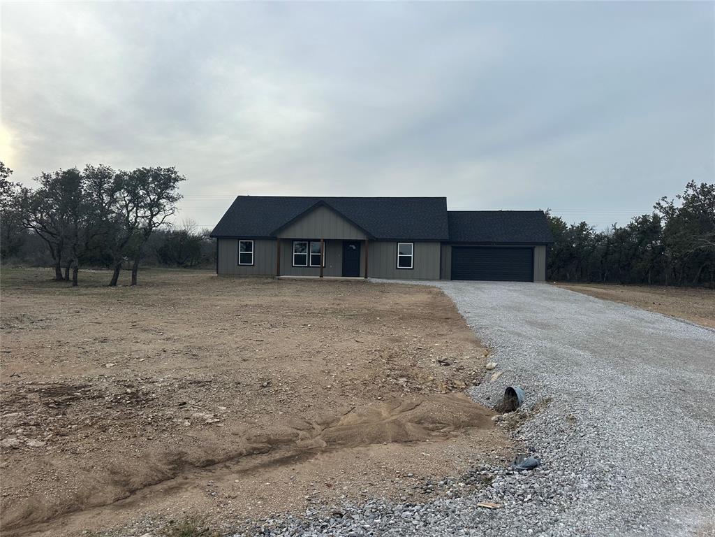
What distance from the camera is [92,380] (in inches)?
214

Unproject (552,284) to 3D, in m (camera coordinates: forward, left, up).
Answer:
(21.91, -9.63, -0.77)

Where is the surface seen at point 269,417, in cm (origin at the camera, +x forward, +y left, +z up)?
(464, 91, -156)

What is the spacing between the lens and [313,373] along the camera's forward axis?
5992 millimetres

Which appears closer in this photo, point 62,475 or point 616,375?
point 62,475

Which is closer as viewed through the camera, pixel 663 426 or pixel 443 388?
pixel 663 426

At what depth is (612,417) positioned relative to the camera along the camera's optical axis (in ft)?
14.3

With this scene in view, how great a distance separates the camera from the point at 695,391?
5.24m

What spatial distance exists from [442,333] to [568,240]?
72.2ft

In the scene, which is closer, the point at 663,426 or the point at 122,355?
the point at 663,426

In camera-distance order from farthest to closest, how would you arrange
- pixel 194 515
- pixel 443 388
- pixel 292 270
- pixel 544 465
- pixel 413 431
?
1. pixel 292 270
2. pixel 443 388
3. pixel 413 431
4. pixel 544 465
5. pixel 194 515

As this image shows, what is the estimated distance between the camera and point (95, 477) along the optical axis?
11.3 ft

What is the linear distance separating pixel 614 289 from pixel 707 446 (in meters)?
19.9

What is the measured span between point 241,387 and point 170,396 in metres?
0.80

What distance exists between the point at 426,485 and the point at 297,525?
3.37ft

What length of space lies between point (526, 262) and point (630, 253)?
26.1 feet

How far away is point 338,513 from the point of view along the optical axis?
2980 mm

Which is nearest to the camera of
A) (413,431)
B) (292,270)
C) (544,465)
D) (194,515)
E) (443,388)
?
(194,515)

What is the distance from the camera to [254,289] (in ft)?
57.6

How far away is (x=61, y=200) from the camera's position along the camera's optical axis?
1870 cm

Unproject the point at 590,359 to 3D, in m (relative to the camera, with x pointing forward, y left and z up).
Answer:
(6.56, -3.44, -1.35)

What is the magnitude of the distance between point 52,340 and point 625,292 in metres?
20.2

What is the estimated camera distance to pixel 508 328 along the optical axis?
8.97m
